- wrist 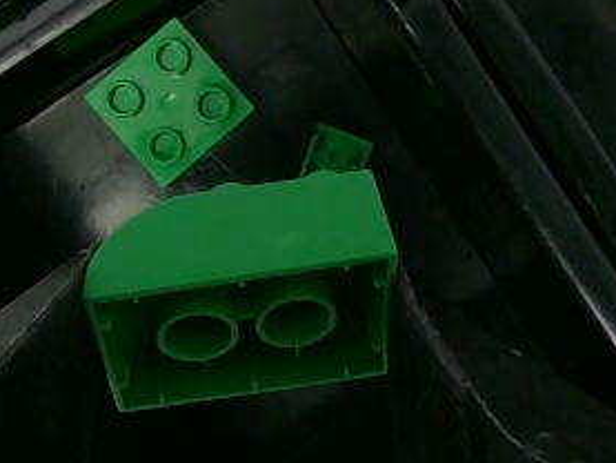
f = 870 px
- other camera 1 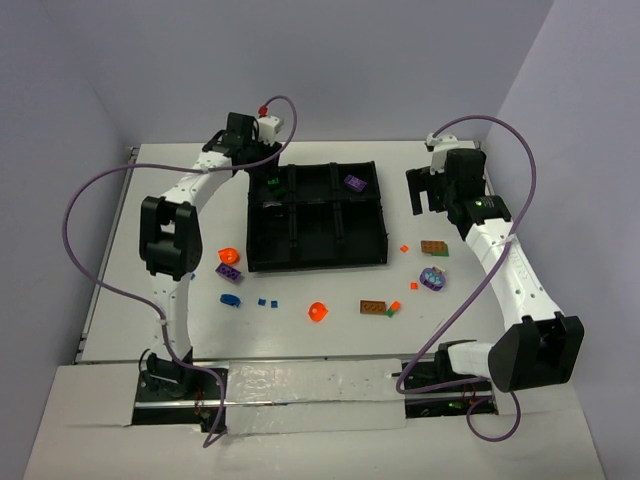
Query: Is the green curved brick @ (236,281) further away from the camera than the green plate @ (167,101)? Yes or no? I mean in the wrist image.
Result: no
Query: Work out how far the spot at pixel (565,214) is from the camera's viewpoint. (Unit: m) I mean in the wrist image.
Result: about 0.17 m
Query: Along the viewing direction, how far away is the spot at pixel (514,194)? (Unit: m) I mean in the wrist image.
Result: about 0.17 m
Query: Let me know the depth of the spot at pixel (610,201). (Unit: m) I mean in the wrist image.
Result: about 0.17 m
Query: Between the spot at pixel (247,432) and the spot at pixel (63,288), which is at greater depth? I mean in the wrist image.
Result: the spot at pixel (247,432)
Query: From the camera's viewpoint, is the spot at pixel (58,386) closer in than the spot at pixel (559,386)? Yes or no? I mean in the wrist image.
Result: no
